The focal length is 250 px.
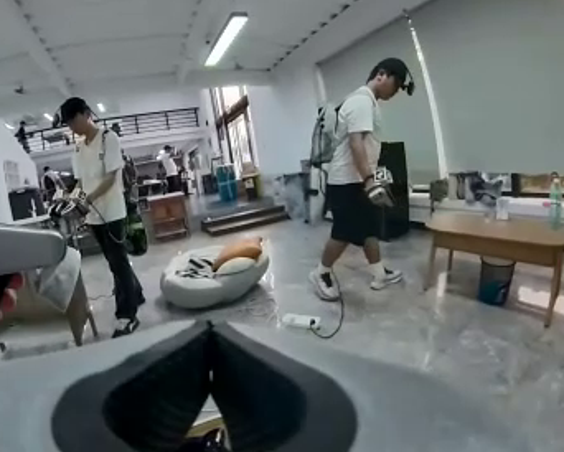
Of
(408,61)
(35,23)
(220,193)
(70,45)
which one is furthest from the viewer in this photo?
(220,193)

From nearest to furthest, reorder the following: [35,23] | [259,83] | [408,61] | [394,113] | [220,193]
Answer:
[35,23] < [408,61] < [394,113] < [259,83] < [220,193]

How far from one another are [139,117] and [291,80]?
3.225 m

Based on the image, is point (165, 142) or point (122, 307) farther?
point (165, 142)

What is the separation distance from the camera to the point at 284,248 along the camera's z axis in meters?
3.153

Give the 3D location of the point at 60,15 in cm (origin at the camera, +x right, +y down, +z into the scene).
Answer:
(-209.9, -217.6, 133.1)

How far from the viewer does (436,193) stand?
2.848m

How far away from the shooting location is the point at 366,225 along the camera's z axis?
1.716 meters

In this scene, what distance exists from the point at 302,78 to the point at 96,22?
11.223 ft

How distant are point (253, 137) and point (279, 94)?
1180 mm

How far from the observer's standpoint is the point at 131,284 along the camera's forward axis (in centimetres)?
156.0

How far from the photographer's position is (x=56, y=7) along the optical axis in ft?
3.963

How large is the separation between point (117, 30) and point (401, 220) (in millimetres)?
4114

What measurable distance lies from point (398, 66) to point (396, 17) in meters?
2.063

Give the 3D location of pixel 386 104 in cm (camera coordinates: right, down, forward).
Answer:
(152.1, -160.7, 329.1)

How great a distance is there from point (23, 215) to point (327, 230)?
202.03 inches

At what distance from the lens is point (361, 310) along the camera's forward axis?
1.719 m

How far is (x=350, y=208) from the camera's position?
168.3 cm

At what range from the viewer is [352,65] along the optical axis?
11.453 feet

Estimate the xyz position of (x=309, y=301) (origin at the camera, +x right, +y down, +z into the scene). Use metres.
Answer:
(0.213, 0.556, 1.902)

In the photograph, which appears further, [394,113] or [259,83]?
[259,83]

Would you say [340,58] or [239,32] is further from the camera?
[340,58]

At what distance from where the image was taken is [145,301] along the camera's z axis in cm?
198.2
